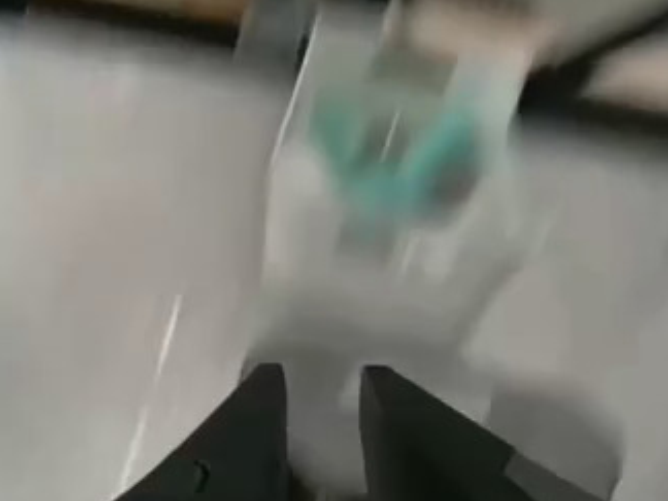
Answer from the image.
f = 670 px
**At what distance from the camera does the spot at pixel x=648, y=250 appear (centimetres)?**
47.1 cm

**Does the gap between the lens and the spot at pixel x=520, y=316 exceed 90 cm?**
No

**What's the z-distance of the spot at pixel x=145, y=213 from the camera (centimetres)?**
38.6 cm

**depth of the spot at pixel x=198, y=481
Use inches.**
2.6 in

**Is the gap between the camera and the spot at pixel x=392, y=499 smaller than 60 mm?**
No

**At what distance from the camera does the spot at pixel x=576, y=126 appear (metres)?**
0.576 m

